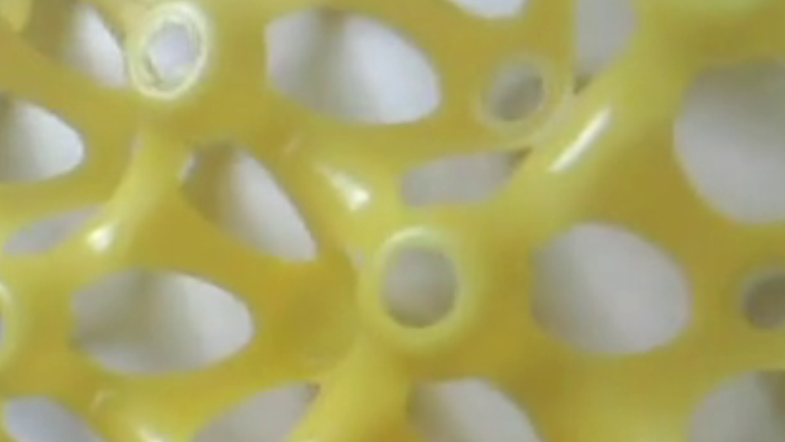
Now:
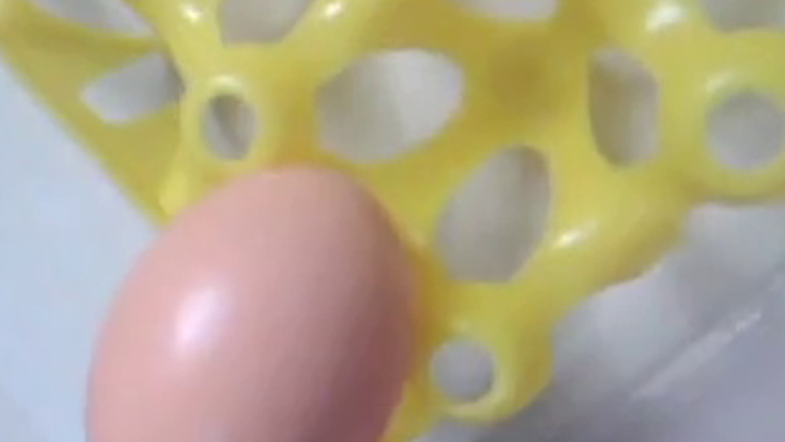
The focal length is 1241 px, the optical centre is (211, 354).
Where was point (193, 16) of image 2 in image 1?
out of view
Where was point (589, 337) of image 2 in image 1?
out of view
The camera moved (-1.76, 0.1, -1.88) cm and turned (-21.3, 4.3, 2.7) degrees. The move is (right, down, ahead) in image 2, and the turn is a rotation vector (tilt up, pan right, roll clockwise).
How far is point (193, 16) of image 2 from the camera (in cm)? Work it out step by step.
In image 1: out of view, so can't triangulate
Estimated depth ≈ 17.9 cm
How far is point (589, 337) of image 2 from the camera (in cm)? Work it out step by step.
In image 1: out of view, so can't triangulate
Estimated depth ≈ 21.2 cm
